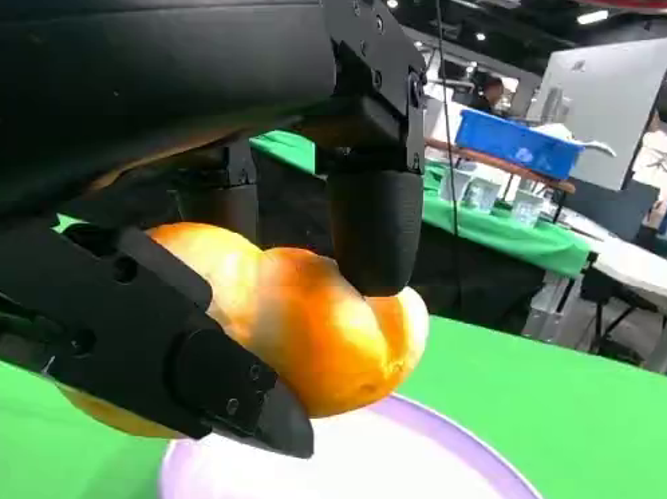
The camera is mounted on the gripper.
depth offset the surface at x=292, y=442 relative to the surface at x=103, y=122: 60 millimetres
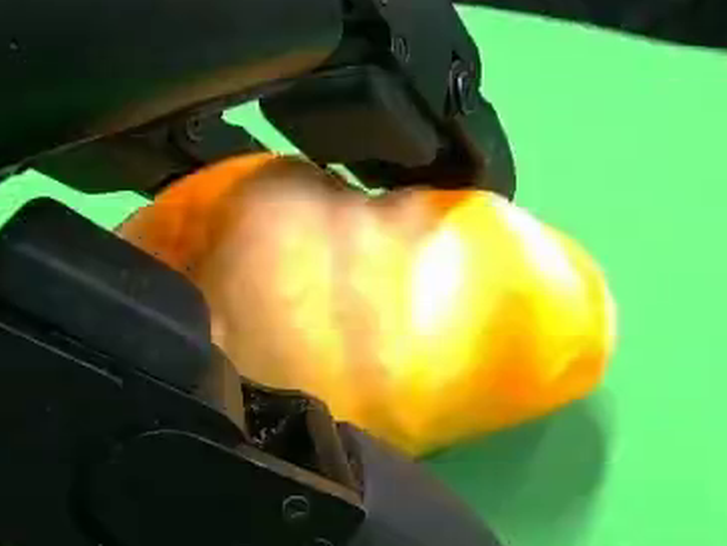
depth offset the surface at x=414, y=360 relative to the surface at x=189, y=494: 50 millimetres
